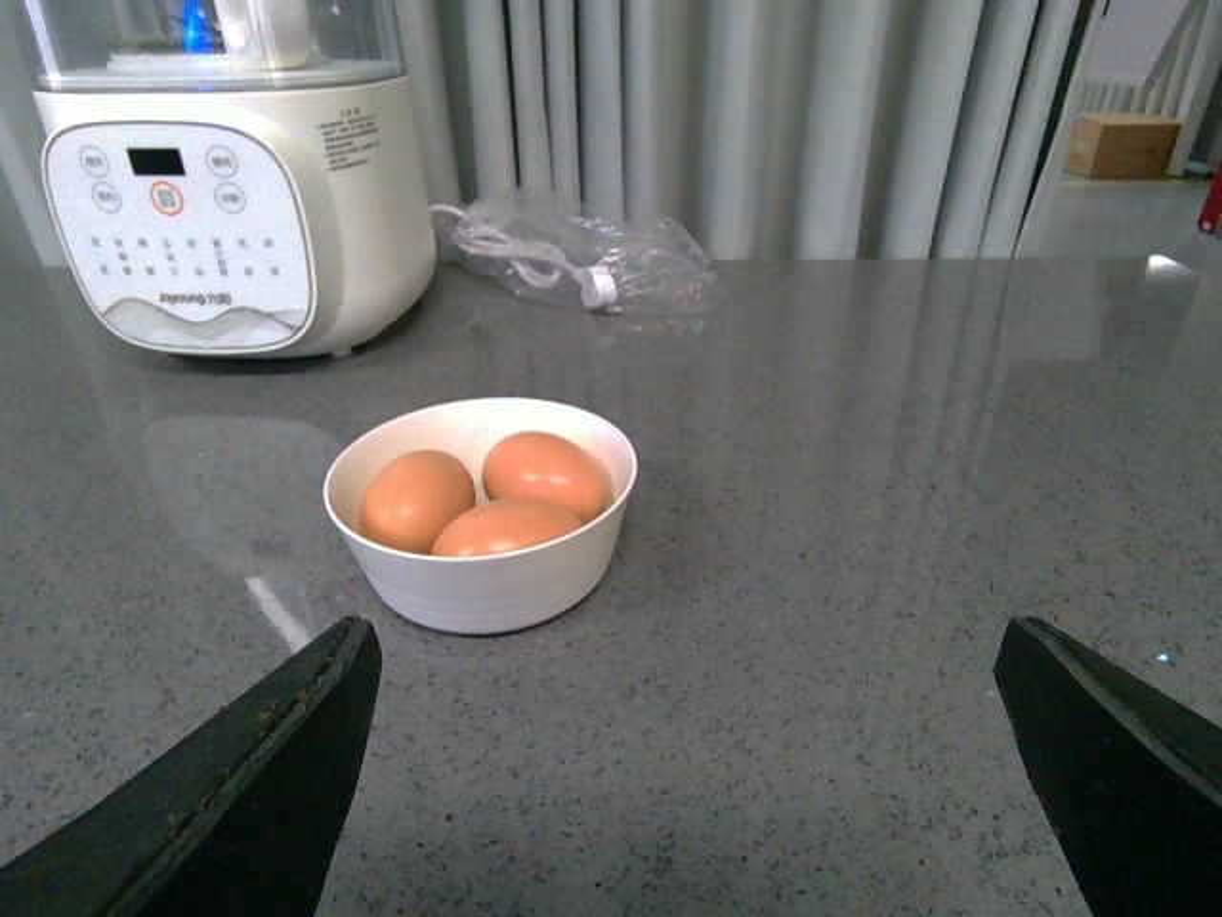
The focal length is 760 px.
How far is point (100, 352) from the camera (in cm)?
52.6
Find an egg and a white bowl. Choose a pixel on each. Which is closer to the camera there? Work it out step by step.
Egg: pixel (545, 467), depth ≈ 30.6 cm
White bowl: pixel (499, 593), depth ≈ 25.5 cm
Depths: 25.5 < 30.6
Closer: white bowl
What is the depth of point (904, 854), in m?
0.204
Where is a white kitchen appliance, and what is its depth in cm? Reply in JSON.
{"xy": [235, 172], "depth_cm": 40.9}
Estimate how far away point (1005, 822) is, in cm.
21.1
